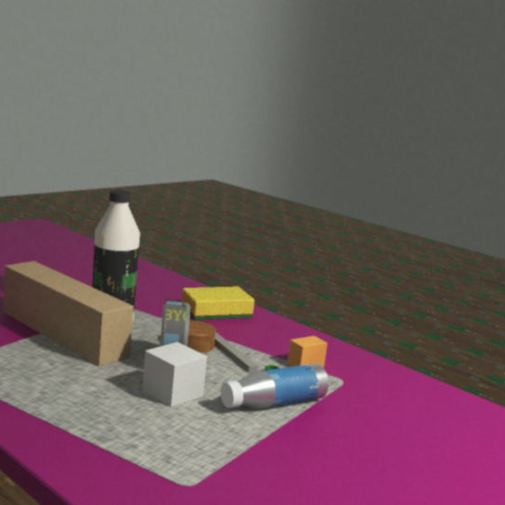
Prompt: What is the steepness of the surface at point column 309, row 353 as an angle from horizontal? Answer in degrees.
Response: 90 degrees.

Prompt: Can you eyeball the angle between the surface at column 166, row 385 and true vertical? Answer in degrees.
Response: 0 degrees.

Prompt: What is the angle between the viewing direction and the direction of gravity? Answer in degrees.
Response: 75 degrees.

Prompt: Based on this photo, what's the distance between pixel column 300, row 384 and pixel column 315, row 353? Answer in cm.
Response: 13.1 centimeters.

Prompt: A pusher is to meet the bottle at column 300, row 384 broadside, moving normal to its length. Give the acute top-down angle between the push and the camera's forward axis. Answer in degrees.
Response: 33 degrees.

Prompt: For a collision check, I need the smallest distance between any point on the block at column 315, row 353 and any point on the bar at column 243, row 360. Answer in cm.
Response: 5.5 centimeters.

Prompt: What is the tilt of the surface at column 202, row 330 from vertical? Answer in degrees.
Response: 89 degrees.

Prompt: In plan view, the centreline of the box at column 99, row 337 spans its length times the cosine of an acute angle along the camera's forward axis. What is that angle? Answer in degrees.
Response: 50 degrees.

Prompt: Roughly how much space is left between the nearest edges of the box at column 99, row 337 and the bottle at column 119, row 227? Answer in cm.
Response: 4.0 centimeters.

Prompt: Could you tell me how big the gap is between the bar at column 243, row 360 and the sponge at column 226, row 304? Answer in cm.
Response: 3.8 centimeters.

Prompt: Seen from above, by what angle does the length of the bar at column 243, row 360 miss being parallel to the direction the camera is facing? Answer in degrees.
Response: 31 degrees.

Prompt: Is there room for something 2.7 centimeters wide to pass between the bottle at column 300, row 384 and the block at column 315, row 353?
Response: Yes.

